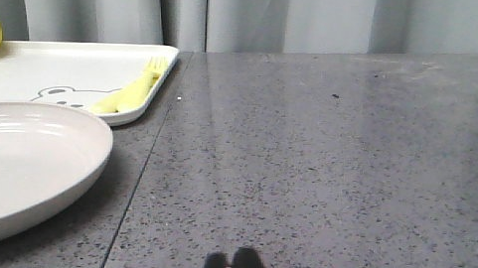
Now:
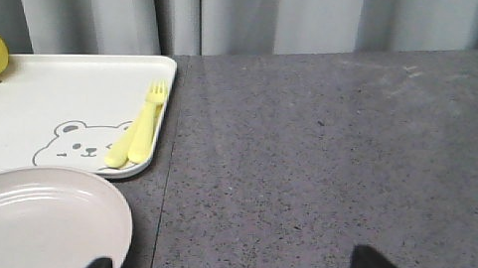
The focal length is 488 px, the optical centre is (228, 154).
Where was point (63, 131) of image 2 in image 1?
[48, 93]
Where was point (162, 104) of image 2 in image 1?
[159, 75]
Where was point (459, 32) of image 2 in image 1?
out of view
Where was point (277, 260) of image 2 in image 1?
[288, 193]
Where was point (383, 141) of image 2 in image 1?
[406, 109]
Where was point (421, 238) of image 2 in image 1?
[464, 180]
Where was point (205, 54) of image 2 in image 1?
[209, 51]
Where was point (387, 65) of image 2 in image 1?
[403, 61]
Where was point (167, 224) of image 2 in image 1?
[156, 163]
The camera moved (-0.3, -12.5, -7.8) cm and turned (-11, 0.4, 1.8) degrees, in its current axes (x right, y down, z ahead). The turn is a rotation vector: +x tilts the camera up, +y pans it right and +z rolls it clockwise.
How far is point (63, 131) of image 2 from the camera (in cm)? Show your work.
Match in image 1: (48, 93)
Lens distortion: small
Without the rotation = (48, 93) rotated by (11, -0.4, -1.8) degrees = (33, 0)
Disparity in y = 0 - 131 = -131 px
Pixels from centre = 0 - 154 = -154 px
Depth = (focal length × move down - pixels from centre × move ahead) / disparity = (488 × (-12.5) - (-154) × (-7.8)) / (-131) = (-6100 - 1201.2) / (-131) = -7301.2 / (-131) = 55.7 cm
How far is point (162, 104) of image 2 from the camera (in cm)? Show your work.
Match in image 1: (159, 75)
Lens distortion: small
Without the rotation = (159, 75) rotated by (11, -0.4, -1.8) degrees = (148, -23)
Disparity in y = -23 - 104 = -127 px
Pixels from centre = -23 - 154 = -177 px
Depth = (focal length × move down - pixels from centre × move ahead) / disparity = (488 × (-12.5) - (-177) × (-7.8)) / (-127) = (-6100 - 1380.6) / (-127) = -7480.6 / (-127) = 58.9 cm
